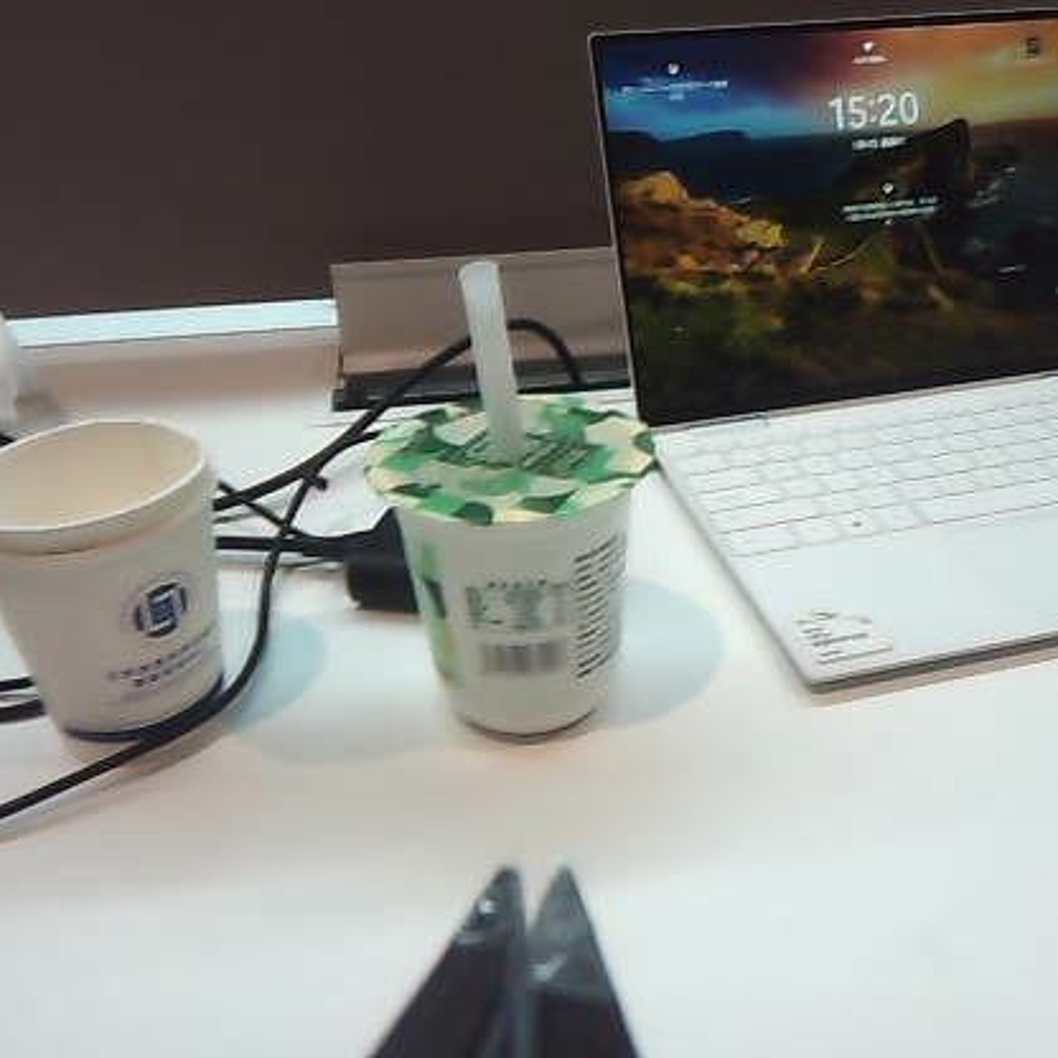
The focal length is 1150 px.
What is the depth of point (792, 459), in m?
0.555
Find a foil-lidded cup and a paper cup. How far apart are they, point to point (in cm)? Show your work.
Foil-lidded cup: at (509, 576), depth ~ 34.5 cm
Paper cup: at (90, 570), depth ~ 34.2 cm
Gap across the image ~ 12.3 cm
Depth gap = 34.5 - 34.2 = 0.3 cm
Straight-line distance = sqrt(gap across the image**2 + depth gap**2) = sqrt(12.3**2 + 0.3**2) = 12.3 cm
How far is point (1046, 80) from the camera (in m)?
0.629
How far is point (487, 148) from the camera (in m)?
0.706
